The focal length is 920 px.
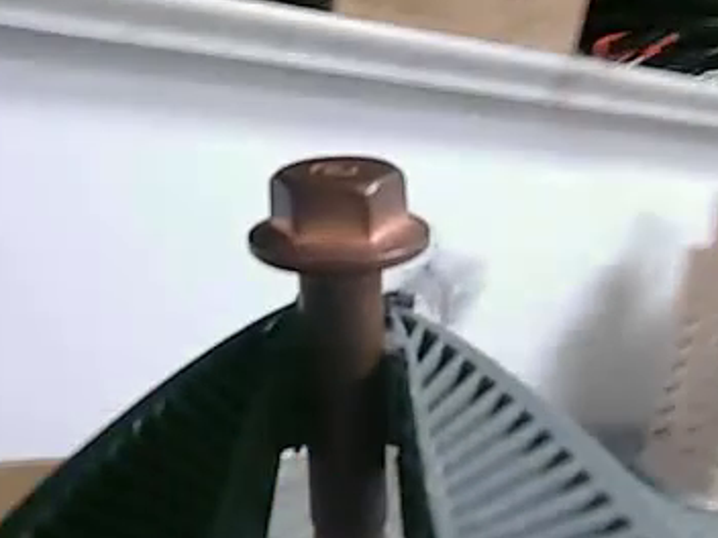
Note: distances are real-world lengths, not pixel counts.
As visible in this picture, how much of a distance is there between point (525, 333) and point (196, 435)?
66.7 cm

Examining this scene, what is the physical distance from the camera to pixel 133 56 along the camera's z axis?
525 millimetres

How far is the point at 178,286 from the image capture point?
58.0cm

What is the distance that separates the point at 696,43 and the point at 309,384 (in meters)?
0.910

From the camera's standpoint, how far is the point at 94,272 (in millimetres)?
550

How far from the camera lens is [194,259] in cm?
58.2

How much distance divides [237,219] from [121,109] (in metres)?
0.106

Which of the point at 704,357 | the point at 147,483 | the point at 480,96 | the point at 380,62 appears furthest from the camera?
the point at 704,357

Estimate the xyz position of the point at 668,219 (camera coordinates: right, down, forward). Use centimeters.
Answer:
(27.2, -4.4, 81.0)

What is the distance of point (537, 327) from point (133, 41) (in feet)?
1.342

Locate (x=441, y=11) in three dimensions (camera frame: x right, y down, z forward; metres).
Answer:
(0.063, -0.195, 0.681)

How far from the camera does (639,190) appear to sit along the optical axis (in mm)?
782

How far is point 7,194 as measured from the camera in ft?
1.679

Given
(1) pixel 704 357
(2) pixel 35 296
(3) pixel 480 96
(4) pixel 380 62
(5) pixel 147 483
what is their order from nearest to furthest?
(5) pixel 147 483, (2) pixel 35 296, (4) pixel 380 62, (3) pixel 480 96, (1) pixel 704 357

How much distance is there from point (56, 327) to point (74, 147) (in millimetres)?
107

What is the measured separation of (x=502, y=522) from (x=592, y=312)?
28.43 inches

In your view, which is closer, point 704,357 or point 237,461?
point 237,461

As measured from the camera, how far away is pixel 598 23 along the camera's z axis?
3.000ft

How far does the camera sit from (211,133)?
563 millimetres

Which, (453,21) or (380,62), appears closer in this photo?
(380,62)

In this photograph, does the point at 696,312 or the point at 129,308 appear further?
the point at 696,312

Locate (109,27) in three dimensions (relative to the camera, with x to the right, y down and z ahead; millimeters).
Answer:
(-139, -134, 502)

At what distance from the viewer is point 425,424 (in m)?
0.107
